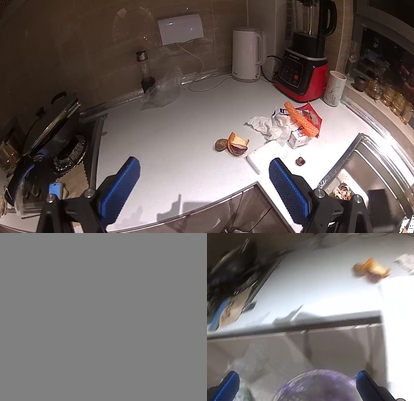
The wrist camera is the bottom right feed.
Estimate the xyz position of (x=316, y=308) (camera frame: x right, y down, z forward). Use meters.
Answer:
(0.014, -0.019, 0.328)

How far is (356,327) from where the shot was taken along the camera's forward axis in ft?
1.042

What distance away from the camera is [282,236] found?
72.8cm

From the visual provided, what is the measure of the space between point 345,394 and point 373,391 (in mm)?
281

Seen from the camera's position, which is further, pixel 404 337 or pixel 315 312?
pixel 315 312

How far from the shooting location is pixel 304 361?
504 millimetres

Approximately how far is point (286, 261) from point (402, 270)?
55.1 cm

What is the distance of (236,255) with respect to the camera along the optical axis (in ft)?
1.644

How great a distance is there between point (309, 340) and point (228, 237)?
2.876ft

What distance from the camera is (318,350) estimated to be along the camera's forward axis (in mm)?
423

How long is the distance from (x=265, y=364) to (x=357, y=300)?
0.527 meters

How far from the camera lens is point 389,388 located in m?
0.154

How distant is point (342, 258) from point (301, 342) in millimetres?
321

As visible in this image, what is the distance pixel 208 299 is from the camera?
2.642 feet

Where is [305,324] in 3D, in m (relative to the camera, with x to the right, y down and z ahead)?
(-0.013, 0.019, 0.354)

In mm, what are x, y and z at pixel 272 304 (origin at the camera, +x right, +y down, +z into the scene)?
(-114, -38, 424)

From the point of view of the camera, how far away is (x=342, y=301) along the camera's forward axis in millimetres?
310

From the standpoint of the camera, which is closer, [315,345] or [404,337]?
[404,337]

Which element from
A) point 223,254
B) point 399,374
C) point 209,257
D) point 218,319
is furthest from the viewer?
point 209,257

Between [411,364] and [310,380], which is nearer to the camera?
[411,364]

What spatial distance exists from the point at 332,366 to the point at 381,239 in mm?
556

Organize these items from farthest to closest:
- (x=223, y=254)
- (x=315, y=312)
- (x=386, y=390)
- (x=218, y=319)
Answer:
(x=223, y=254) > (x=218, y=319) > (x=315, y=312) > (x=386, y=390)

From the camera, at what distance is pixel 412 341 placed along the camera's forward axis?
0.184 meters
